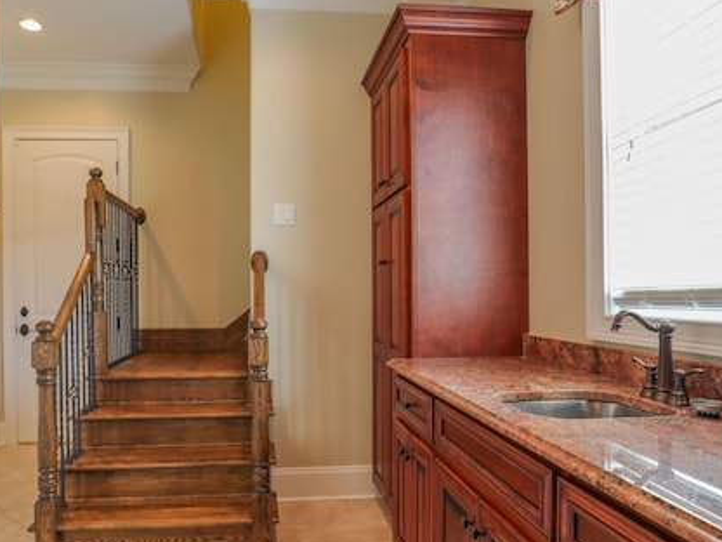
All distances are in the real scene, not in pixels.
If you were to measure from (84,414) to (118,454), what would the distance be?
302mm

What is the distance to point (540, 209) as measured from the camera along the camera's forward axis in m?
2.19

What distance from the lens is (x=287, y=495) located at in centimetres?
284

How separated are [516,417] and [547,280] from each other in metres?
1.07

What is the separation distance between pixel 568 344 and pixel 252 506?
148cm

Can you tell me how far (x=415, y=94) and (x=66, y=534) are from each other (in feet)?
7.94

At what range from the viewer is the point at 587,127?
1903 millimetres

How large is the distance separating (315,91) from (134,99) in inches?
67.8

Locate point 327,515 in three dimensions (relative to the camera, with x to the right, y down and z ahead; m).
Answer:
(-0.19, 1.31, 2.66)

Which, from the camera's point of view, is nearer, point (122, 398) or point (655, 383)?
point (655, 383)

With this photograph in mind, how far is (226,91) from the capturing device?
3.91 m

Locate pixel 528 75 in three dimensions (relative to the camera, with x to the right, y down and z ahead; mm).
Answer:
(691, -826, 2266)

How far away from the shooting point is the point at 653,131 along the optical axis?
166 centimetres

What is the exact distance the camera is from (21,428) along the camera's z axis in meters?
3.53

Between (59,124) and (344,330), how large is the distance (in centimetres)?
274

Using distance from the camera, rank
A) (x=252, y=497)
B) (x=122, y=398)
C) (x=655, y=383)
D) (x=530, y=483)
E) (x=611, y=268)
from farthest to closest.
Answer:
(x=122, y=398) > (x=252, y=497) > (x=611, y=268) > (x=655, y=383) > (x=530, y=483)

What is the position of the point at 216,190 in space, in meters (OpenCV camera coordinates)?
(-1.16, -0.64, 3.86)

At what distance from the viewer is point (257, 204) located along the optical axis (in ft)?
9.38

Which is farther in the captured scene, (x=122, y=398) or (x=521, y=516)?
(x=122, y=398)

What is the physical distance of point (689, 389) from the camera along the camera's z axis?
1.45 meters

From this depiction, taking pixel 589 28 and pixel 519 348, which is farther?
pixel 519 348

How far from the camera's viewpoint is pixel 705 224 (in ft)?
4.87

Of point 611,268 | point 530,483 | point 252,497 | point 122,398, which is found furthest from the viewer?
point 122,398
